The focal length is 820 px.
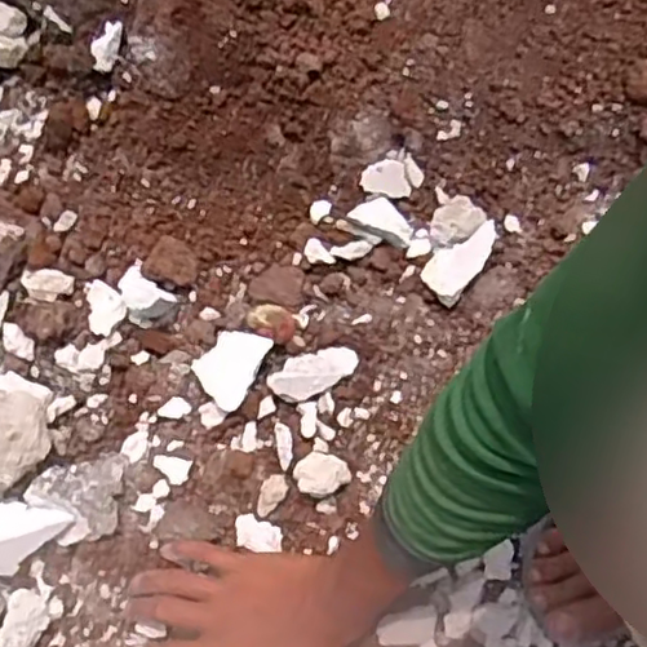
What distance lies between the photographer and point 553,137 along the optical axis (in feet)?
2.360

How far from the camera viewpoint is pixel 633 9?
2.371ft

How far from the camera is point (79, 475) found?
2.238ft

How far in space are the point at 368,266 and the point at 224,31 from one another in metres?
0.245

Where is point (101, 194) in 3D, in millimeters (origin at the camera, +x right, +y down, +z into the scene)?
(-203, -116, 751)

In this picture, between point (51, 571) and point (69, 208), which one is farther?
point (69, 208)

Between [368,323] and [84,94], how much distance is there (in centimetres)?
34.4

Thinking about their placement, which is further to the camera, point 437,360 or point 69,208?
point 69,208

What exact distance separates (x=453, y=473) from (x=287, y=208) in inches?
14.49

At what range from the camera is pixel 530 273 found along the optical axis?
702 millimetres

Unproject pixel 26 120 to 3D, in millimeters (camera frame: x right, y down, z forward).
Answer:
(-289, -195, 803)

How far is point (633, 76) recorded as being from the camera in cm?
71.2

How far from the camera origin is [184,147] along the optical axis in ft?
2.432

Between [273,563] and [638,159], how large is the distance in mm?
462

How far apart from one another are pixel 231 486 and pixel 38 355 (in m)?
0.213

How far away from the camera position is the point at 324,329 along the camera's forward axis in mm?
704

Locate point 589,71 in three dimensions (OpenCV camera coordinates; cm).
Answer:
(22.8, -21.3, 71.6)

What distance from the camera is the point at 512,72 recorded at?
719 millimetres

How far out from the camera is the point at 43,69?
806 mm

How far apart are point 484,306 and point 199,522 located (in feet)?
0.977
